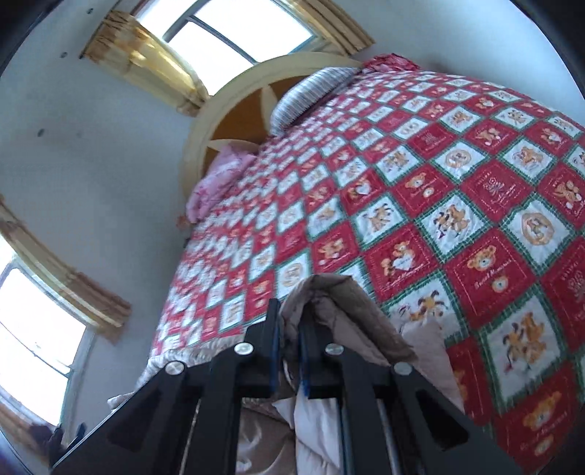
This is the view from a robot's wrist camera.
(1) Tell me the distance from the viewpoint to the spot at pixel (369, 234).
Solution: around 35.2 cm
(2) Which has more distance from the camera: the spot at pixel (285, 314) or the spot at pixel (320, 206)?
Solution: the spot at pixel (320, 206)
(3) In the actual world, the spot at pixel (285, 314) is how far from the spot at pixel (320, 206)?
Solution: around 42.9 cm
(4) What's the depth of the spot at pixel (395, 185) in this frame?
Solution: around 36.5 cm
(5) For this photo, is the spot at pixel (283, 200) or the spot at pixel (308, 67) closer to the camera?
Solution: the spot at pixel (283, 200)
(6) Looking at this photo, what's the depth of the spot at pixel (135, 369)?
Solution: around 123.7 cm
